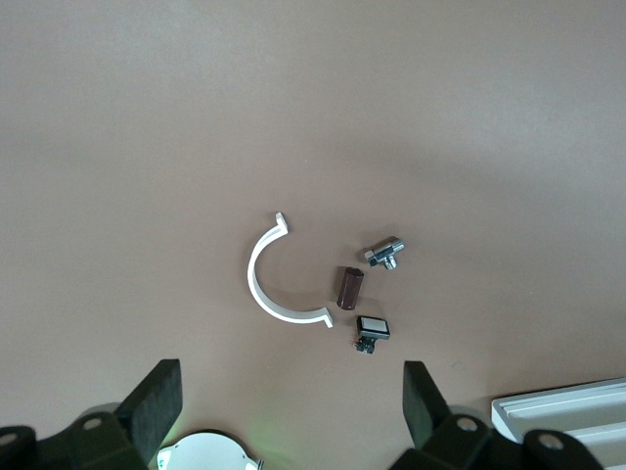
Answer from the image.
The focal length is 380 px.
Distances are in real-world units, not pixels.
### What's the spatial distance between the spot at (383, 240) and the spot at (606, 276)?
~38 cm

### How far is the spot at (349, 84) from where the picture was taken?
~49 cm

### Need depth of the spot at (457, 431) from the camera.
~10 cm

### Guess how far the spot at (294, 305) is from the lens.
~61 cm

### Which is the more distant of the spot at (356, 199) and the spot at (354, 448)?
the spot at (354, 448)

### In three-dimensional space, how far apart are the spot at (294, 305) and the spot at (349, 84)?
~34 cm

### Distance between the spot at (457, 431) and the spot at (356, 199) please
~46 cm

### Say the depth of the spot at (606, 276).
~62 cm

